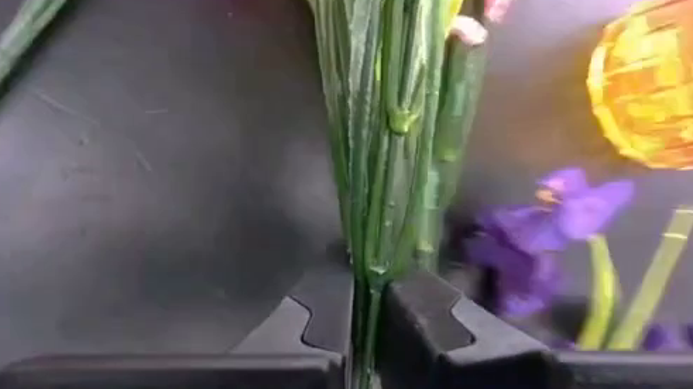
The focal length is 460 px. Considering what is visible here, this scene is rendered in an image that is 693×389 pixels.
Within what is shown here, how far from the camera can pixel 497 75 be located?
18.2 centimetres

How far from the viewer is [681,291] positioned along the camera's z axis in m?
0.20

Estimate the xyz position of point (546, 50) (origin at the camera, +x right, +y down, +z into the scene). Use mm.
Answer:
(81, -59, 187)

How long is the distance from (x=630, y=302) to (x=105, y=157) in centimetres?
21.0

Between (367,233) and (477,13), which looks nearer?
(367,233)

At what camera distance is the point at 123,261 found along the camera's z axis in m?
0.15

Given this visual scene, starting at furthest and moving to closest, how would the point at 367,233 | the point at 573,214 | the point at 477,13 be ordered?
the point at 477,13
the point at 573,214
the point at 367,233

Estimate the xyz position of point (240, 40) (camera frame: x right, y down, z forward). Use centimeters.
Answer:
(-3.8, -5.5, 16.1)

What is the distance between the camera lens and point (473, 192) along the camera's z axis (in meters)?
0.18

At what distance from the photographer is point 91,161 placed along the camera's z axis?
0.15 metres

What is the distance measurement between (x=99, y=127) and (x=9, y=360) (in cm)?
8.1

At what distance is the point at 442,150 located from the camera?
15.9 cm

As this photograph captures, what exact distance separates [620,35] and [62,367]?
0.665 ft

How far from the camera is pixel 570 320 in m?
0.18

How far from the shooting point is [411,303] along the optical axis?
0.238 ft

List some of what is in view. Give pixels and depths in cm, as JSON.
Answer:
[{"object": "amber vase", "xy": [692, 68], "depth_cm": 15.3}]

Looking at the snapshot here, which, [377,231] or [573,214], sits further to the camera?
[573,214]
